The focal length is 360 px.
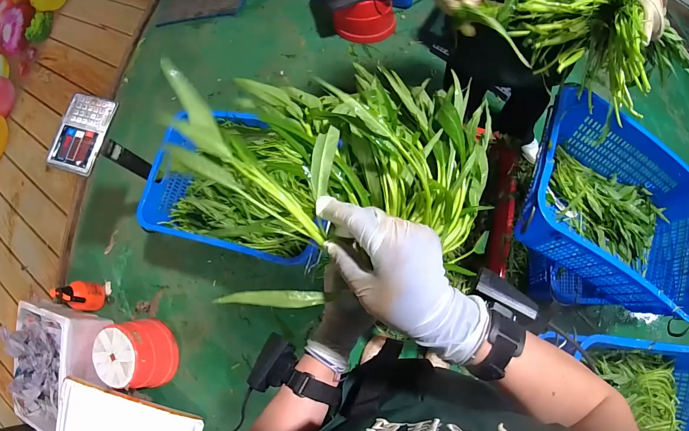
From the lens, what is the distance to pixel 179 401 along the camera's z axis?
1.237 metres

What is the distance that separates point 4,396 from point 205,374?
1196 millimetres

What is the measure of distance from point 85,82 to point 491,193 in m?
2.077

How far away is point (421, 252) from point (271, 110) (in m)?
0.209

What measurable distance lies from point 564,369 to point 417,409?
140 millimetres

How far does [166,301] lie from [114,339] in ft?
1.031

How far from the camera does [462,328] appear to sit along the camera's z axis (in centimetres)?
26.0

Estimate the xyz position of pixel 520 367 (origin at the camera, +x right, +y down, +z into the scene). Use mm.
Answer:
(150, 116, 254)

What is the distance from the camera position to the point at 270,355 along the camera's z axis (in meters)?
0.386

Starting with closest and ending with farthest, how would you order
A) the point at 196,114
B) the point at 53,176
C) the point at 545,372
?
the point at 545,372
the point at 196,114
the point at 53,176

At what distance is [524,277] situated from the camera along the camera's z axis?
118.5 cm

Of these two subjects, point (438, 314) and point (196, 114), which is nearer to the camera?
point (438, 314)

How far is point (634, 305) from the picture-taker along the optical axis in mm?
771

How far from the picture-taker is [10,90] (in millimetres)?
1131

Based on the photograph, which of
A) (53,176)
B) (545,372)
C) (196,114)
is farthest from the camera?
(53,176)

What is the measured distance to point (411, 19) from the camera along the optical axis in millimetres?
1552

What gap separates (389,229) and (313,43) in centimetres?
162.3

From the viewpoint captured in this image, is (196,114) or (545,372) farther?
(196,114)

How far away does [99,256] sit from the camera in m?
1.549

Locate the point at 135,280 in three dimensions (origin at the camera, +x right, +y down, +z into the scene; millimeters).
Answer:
(-957, 275, 1449)

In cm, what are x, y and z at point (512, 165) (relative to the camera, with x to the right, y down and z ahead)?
(50.1, -16.3, 99.0)

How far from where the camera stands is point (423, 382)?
384mm
